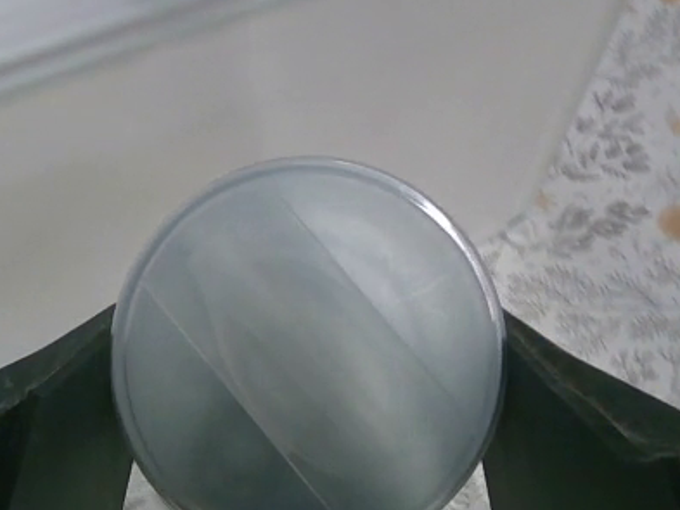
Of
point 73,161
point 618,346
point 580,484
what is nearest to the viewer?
point 580,484

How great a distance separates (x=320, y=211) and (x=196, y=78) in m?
0.145

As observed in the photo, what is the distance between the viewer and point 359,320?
116mm

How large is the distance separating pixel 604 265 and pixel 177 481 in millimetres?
452

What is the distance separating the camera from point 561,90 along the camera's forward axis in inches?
13.86

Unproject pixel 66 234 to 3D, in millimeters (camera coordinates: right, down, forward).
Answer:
(-121, -9, 295)

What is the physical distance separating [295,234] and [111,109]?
0.496 feet

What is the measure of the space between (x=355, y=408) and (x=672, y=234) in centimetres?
47.0

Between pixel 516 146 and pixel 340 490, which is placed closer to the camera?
pixel 340 490

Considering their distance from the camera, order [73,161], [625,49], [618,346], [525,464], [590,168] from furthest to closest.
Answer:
[625,49], [590,168], [618,346], [73,161], [525,464]

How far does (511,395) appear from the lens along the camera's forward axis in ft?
0.381

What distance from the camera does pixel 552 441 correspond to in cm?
9.8

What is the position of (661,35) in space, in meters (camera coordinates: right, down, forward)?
(0.284, -0.194, 0.591)

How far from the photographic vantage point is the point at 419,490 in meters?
0.113

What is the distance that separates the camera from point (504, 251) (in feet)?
1.679

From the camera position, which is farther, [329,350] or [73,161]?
[73,161]

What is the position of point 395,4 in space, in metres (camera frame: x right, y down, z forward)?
(0.021, -0.094, 0.249)

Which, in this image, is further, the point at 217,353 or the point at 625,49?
the point at 625,49

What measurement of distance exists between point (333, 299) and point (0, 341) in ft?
0.988

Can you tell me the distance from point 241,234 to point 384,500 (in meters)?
0.051

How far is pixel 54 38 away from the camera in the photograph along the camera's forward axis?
0.708ft

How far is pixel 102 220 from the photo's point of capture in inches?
11.68

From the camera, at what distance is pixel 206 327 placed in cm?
11.5
